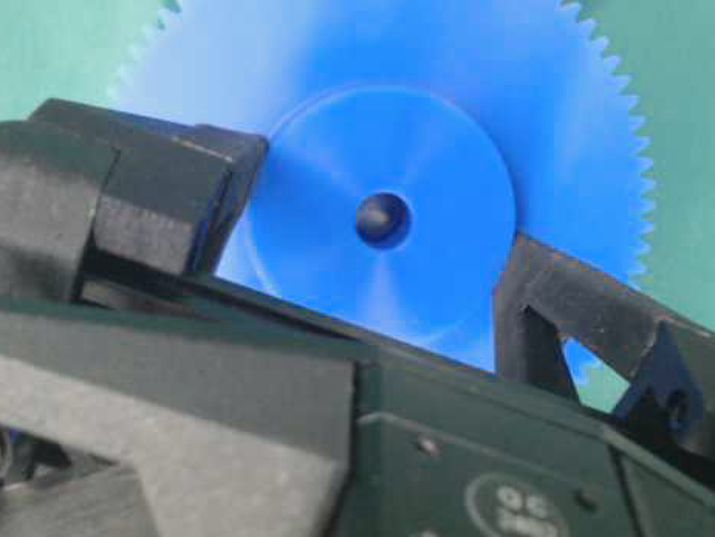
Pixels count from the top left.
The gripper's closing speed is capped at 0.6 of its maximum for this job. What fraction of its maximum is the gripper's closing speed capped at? The closing speed is capped at 0.6 of its maximum.
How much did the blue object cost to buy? Can't tell from the photo
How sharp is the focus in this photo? Soft and somewhat blurry
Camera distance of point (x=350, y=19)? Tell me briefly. 172 mm from the camera.
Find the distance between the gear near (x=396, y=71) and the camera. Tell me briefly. 174 mm from the camera.
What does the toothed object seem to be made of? It seems to be made of smooth plastic.
